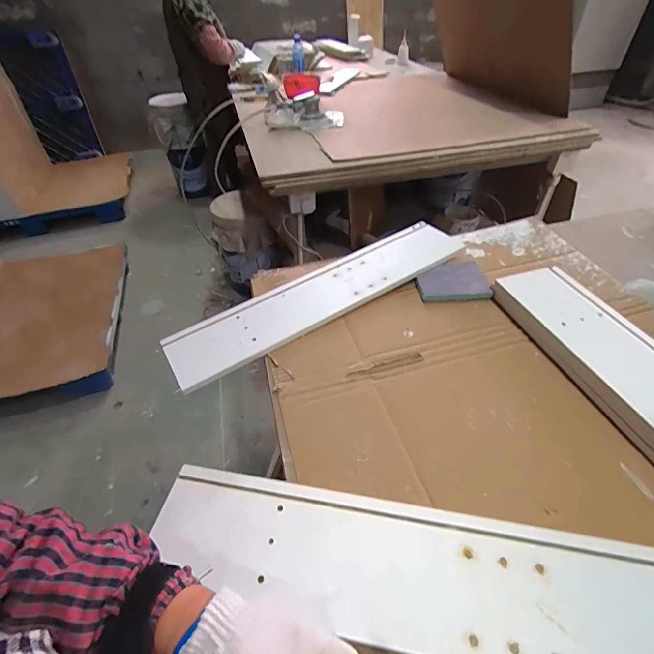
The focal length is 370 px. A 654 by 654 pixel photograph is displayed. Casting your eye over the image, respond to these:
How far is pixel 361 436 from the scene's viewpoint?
461 mm

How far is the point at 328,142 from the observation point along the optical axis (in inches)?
55.80

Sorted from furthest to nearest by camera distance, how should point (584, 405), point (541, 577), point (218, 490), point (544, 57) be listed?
point (544, 57) > point (584, 405) > point (218, 490) > point (541, 577)

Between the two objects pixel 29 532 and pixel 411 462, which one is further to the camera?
pixel 411 462

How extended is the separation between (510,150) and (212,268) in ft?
5.22

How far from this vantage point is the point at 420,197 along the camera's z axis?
2.06 metres

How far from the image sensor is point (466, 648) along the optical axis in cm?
30.6

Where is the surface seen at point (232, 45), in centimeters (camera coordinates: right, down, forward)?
(-55.8, -166.6, 220.7)

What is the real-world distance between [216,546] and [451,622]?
0.23 meters

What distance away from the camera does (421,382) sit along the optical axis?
20.58 inches

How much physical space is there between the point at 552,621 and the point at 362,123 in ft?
5.74

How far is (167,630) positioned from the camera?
256mm

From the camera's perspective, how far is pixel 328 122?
5.123ft

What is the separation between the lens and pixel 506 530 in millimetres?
370

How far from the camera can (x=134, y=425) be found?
1455 millimetres

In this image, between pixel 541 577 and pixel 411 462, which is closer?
pixel 541 577

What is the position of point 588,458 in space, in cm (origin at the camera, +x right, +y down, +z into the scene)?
(30.7, 15.4, 43.6)

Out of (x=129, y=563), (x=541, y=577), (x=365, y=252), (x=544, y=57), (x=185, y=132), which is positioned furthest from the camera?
(x=185, y=132)

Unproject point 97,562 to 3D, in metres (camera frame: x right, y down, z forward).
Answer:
(-0.167, 0.171, 0.270)

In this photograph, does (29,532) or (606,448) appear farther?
(606,448)

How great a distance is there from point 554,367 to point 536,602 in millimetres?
305

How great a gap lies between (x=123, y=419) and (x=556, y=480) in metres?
1.48

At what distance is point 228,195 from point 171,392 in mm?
949
